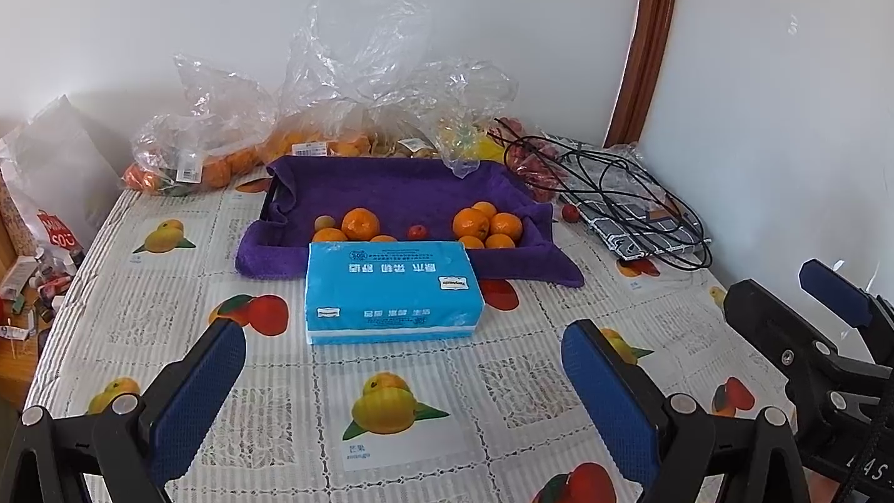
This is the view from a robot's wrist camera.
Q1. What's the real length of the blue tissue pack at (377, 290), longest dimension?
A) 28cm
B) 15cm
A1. B

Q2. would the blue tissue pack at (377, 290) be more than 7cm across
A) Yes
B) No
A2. A

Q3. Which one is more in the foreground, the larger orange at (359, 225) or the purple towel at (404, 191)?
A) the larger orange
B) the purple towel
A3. A

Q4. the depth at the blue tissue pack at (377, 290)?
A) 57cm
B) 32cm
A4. B

